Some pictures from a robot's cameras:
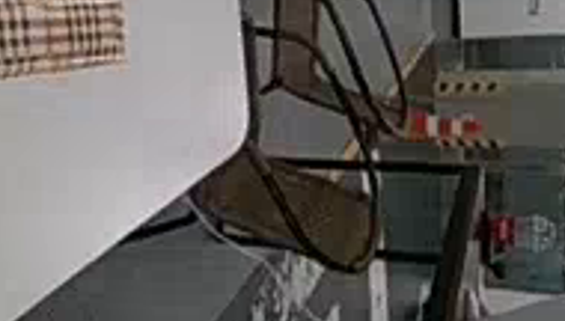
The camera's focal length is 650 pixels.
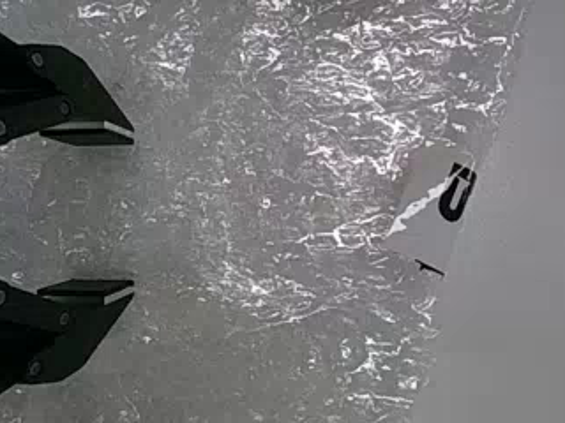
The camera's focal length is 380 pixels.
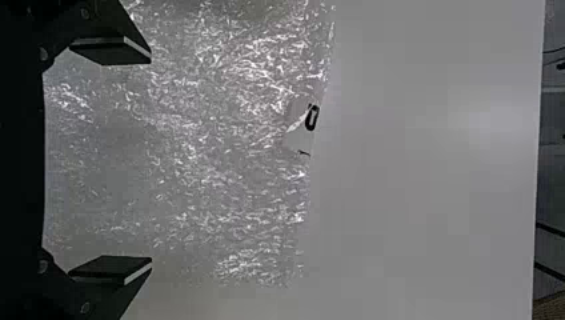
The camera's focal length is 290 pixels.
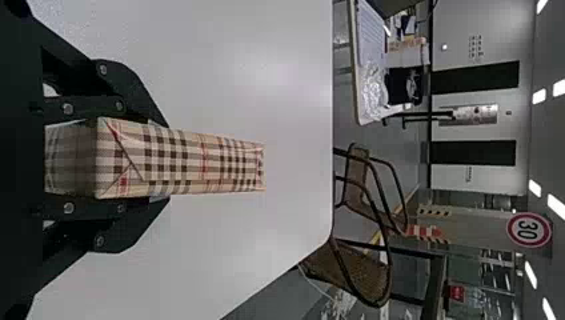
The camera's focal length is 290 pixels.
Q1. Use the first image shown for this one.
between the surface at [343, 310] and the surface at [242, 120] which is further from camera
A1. surface at [343, 310]

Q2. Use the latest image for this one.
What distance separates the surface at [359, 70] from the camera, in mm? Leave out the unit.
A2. 1027

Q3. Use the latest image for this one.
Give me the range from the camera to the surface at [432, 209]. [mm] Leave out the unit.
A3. 7390

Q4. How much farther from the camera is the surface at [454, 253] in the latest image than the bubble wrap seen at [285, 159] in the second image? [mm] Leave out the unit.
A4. 8958

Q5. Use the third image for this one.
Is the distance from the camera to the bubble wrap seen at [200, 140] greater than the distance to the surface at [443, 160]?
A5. no

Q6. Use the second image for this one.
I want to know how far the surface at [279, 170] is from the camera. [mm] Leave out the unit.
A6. 173

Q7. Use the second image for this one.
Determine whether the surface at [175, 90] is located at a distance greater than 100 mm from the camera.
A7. yes

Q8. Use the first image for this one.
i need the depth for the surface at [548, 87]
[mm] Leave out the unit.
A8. 7648

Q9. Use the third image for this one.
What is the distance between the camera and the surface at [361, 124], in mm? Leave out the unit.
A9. 293

